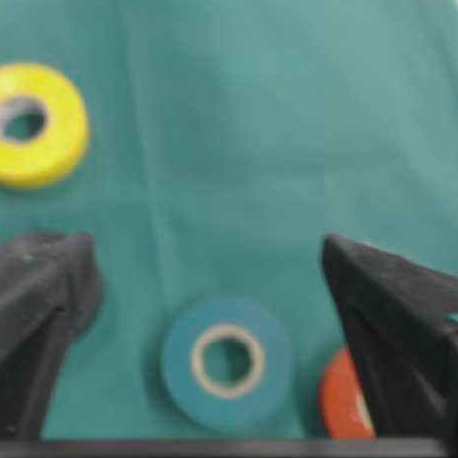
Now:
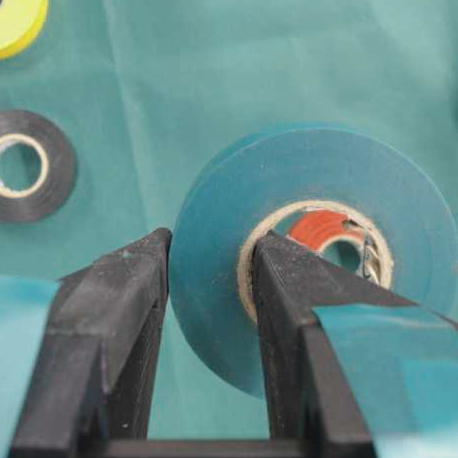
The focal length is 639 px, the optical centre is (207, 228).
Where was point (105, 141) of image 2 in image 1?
[134, 269]
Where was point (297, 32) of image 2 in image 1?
[329, 169]
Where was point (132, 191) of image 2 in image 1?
[160, 321]
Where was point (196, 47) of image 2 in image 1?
[230, 180]
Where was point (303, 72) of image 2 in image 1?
[336, 206]
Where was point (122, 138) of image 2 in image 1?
[153, 266]
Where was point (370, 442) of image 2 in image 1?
on the gripper
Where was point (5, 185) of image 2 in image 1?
hidden
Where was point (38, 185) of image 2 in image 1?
hidden
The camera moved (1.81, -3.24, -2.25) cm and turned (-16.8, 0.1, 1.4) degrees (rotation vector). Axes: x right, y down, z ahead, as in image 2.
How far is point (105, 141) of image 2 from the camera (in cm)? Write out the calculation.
Match in image 1: (134, 269)
Lens distortion: small
Corrected for the turn = (134, 269) rotated by (16.8, -0.1, -1.4) degrees = (130, 81)
Shift in y = 81 − 141 = -60 px
Pixels from centre = 81 − 228 = -147 px
Depth = (focal length × move down − pixels from centre × move ahead) ÷ shift = (639 × (-3.24) − (-147) × (-2.25)) ÷ (-60) = (-2070.36 − 330.75) ÷ (-60) = -2401.11 ÷ (-60) = 40.0 cm
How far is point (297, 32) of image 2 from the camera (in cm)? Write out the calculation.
Match in image 1: (329, 169)
Lens distortion: small
Corrected for the turn = (329, 169) rotated by (16.8, -0.1, -1.4) degrees = (333, -34)
Shift in y = -34 − 32 = -66 px
Pixels from centre = -34 − 228 = -262 px
Depth = (focal length × move down − pixels from centre × move ahead) ÷ shift = (639 × (-3.24) − (-262) × (-2.25)) ÷ (-66) = (-2070.36 − 589.5) ÷ (-66) = -2659.86 ÷ (-66) = 40.3 cm
